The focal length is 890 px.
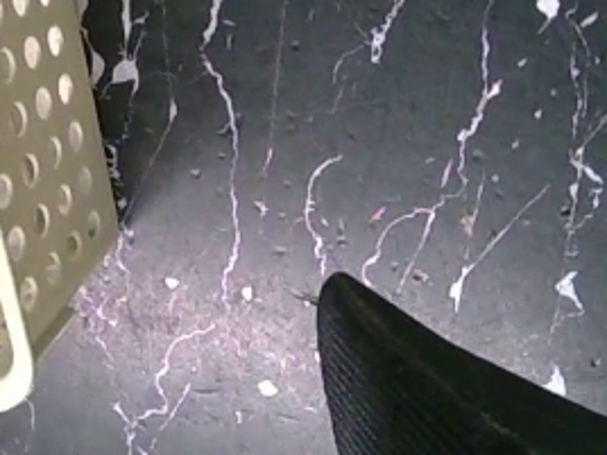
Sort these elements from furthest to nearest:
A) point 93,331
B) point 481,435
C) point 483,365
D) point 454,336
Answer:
point 93,331, point 454,336, point 483,365, point 481,435

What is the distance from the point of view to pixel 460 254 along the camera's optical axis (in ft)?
0.90

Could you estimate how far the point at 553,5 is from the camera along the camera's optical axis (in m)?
0.24

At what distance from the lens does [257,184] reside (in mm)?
281

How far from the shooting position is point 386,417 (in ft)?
0.37

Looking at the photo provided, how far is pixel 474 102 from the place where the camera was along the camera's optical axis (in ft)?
0.84

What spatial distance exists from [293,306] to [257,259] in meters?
0.02

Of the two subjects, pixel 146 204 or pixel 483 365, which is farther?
pixel 146 204

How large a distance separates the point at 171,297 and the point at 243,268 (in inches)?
1.18

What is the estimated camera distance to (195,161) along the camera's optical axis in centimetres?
28.3

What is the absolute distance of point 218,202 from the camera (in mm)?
287

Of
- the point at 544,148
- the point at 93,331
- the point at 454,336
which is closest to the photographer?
the point at 544,148

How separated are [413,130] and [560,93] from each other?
4.0 cm

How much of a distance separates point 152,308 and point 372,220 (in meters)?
0.09

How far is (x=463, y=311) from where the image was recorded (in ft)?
0.93

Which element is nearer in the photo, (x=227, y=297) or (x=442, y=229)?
(x=442, y=229)

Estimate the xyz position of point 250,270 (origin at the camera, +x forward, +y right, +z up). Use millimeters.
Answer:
(294, -18, -14)

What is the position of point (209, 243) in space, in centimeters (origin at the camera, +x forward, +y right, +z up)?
(29.3, -3.1, -0.5)

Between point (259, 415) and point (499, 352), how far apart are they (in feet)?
0.28

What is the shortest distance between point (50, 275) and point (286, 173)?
79mm

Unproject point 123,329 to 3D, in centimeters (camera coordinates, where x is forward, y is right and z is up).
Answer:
(31.5, -6.5, -3.7)

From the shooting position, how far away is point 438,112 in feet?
0.85

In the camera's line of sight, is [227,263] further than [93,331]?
No
